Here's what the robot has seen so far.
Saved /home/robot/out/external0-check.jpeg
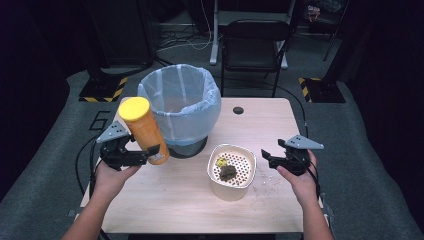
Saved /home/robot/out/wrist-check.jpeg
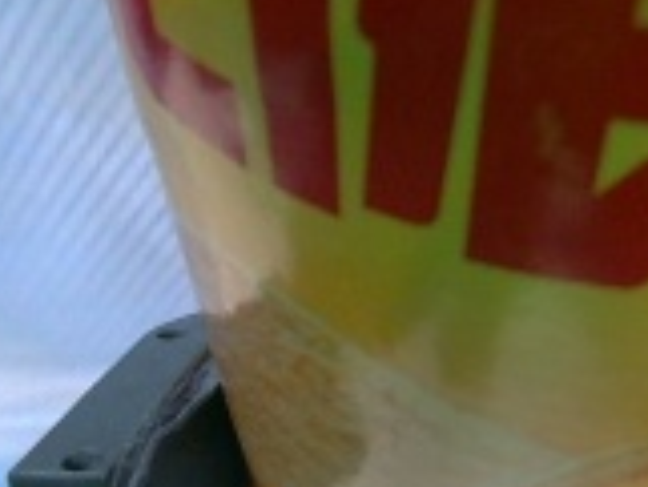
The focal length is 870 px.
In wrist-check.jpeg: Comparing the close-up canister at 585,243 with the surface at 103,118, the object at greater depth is the surface at 103,118.
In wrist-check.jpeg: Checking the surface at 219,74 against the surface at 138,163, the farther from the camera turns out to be the surface at 138,163.
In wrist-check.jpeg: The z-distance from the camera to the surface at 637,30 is 3.4 cm.
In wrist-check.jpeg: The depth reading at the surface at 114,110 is 14.4 cm.
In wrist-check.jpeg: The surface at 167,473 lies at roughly 7.7 cm from the camera.
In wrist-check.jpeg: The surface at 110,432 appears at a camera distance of 7.8 cm.
